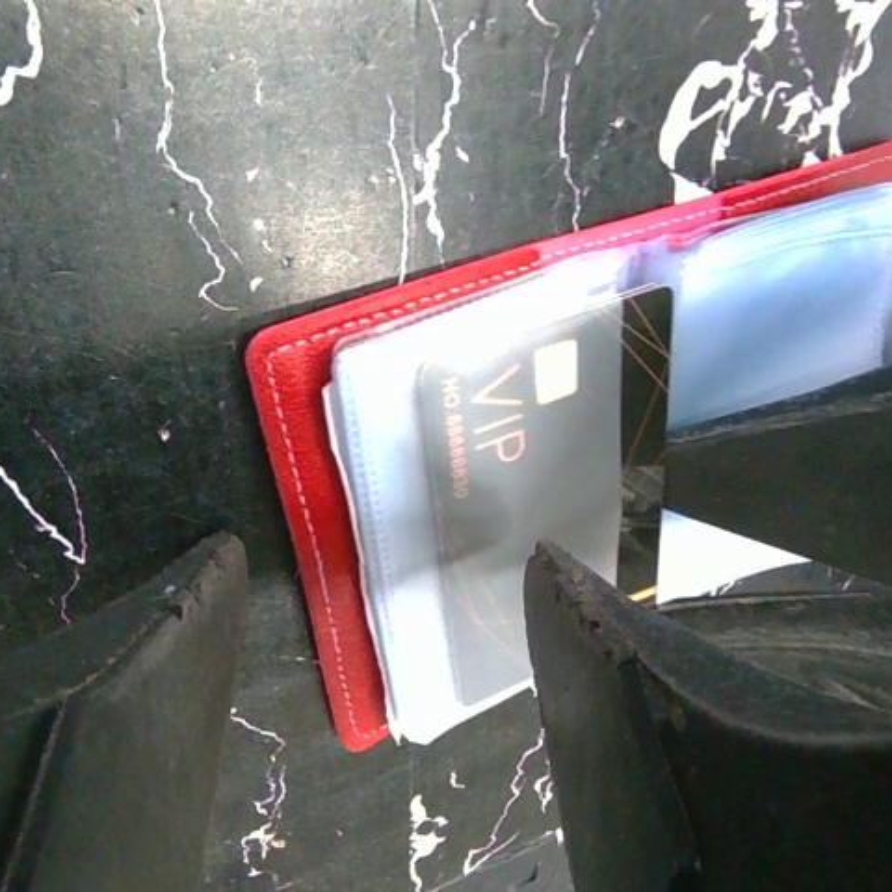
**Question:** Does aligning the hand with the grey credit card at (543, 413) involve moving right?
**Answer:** yes

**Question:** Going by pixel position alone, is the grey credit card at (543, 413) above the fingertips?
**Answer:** Yes.

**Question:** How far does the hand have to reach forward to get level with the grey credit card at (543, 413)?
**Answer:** Moving straight along its axis, the tool tip reaches the level of the grey credit card at (543, 413) after 0.023 m.

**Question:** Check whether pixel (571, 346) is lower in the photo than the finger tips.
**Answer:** No.

